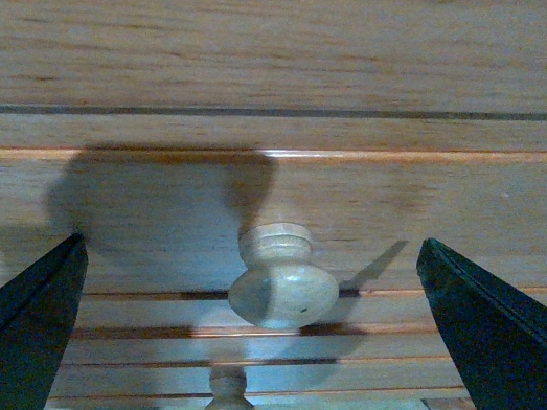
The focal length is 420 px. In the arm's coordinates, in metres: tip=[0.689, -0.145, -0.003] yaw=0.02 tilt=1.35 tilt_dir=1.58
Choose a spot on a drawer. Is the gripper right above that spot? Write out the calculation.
Drawer: pixel (465, 191)
Going straight down, the gripper lands at: (250, 252)
Gap right in the picture ~ 0.046 m
Gap up in the picture ~ 0.004 m
Picture right, in the arm's axes = (cos(yaw), sin(yaw)) = (cos(0.02), sin(0.02)) = (1.000, 0.020)
Picture up, in the arm's axes = (-sin(yaw), cos(yaw)) = (-0.020, 1.000)
Move = gap right * picture right + gap up * picture up = 0.046 * (1.000, 0.020) + 0.004 * (-0.020, 1.000) = (0.046, 0.005) m
Goal = tip + move = (0.689, -0.145) + (0.046, 0.005) = (0.735, -0.140) m
Distance to move = sqrt(0.046**2 + 0.005**2) = 0.046 m
Lined up (within 0.02 m)? 0.046 >= 0.02, so no
